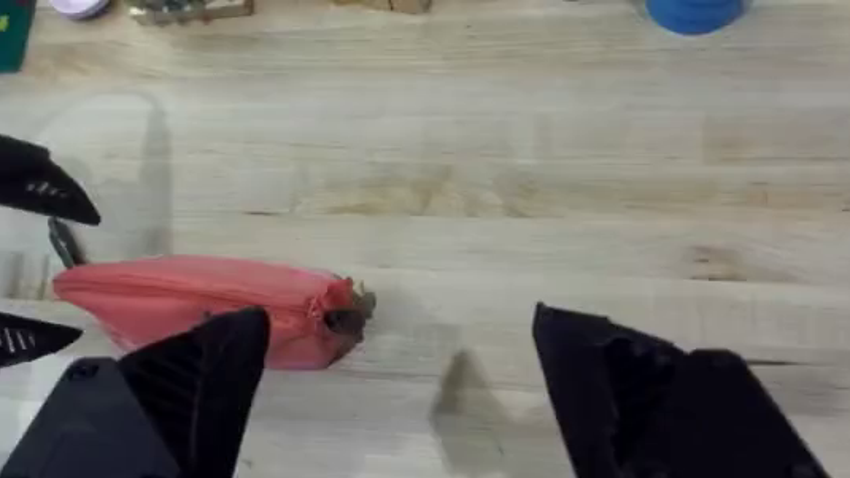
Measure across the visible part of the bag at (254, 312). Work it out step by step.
Actual size ~ 23.8 cm
Opposite edges: (55, 289), (363, 326)
Apparent size = sqrt((363 - 55)**2 + (326 - 289)**2) = 310 px
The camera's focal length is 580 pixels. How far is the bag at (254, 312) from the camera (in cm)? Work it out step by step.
Distance = focal length * actual size / apparent size = 580 * 23.8 / 310 = 44.5 cm
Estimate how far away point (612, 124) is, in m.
0.467
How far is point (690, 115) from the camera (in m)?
0.456
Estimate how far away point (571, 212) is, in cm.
45.9
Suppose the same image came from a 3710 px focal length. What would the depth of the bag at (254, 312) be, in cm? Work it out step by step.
Distance = focal length * actual size / apparent size = 3710 * 23.8 / 310 = 284.8 cm
